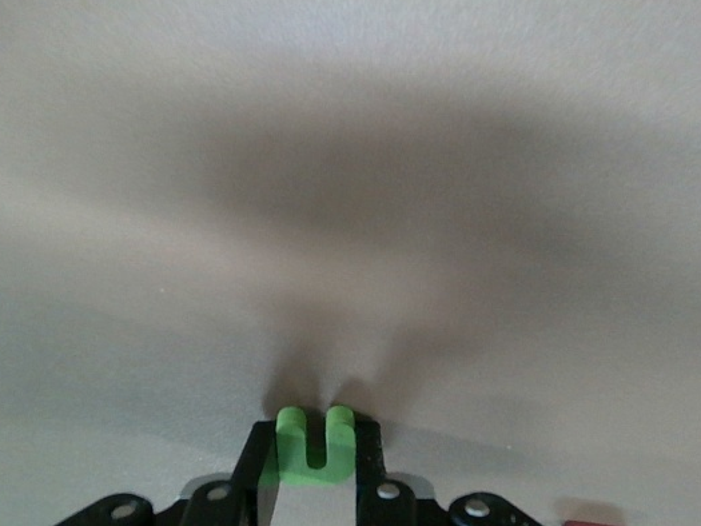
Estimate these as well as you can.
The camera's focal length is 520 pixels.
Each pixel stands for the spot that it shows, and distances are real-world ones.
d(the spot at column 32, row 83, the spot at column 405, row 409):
13.1 cm.
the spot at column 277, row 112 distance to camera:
12.1 cm.
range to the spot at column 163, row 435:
16.4 cm.
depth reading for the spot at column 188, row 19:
11.4 cm.
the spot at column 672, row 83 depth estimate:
11.4 cm.
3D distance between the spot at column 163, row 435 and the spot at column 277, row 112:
10.8 cm.
